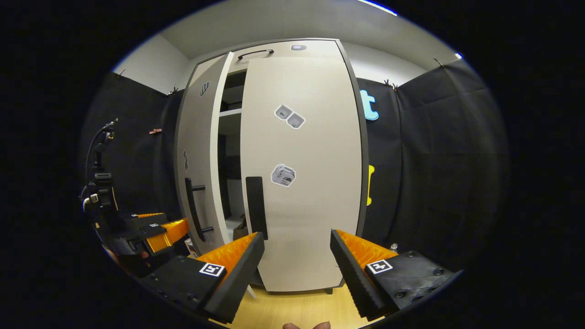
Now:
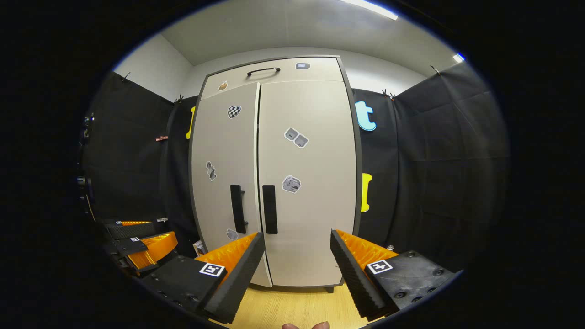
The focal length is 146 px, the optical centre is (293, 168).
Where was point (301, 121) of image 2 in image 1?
[296, 101]
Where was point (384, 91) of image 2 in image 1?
[386, 81]
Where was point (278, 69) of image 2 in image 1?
[271, 51]
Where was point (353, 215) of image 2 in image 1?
[358, 208]
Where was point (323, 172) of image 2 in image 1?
[322, 160]
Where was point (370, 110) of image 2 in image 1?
[372, 99]
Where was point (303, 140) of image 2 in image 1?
[298, 120]
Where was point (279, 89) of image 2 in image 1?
[270, 68]
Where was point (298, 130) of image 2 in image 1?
[291, 108]
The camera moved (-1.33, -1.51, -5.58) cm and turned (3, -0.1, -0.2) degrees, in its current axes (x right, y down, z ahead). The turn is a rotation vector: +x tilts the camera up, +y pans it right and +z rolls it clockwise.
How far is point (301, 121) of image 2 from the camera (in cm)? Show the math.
Same point in image 1: (296, 101)
Lens distortion: too large to triangulate
Estimated depth ≈ 34.6 cm
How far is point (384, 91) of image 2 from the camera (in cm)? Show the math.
Same point in image 1: (386, 81)
Lens distortion: too large to triangulate
Estimated depth ≈ 92.9 cm
